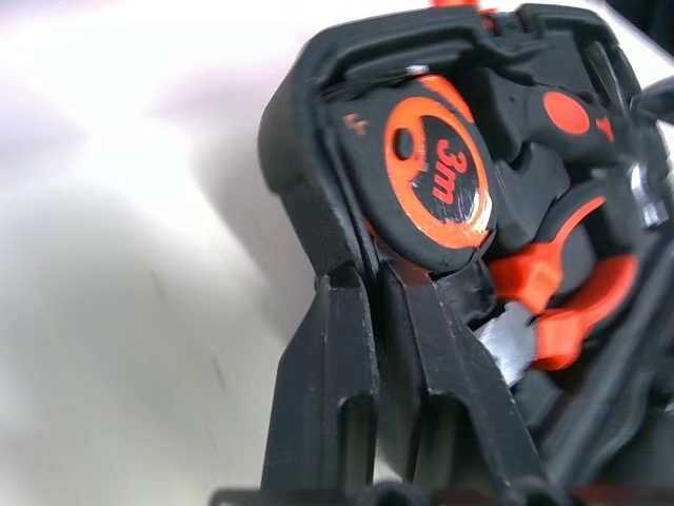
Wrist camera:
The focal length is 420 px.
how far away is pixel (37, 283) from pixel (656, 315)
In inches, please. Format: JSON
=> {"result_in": 8.2}
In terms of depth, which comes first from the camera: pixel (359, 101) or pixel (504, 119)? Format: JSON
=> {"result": "pixel (359, 101)"}
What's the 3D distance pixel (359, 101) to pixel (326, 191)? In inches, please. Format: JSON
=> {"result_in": 1.1}
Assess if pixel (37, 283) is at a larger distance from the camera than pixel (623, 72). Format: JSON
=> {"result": false}
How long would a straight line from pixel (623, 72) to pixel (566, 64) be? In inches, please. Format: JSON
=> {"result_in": 1.7}
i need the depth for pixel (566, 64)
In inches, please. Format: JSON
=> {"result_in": 6.9}
